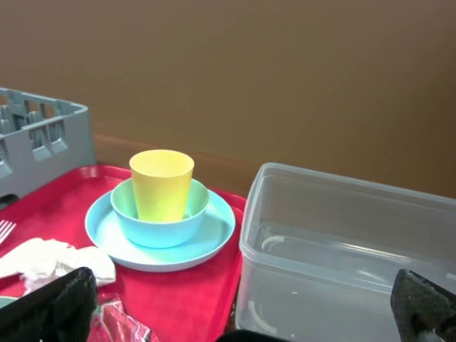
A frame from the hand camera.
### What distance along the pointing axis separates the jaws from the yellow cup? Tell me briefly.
Something like 0.234 meters.

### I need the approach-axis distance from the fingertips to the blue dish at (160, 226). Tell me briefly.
Estimated 0.205 meters.

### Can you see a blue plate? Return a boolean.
true

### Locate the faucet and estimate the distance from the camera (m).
I can't tell, because I don't see any faucet.

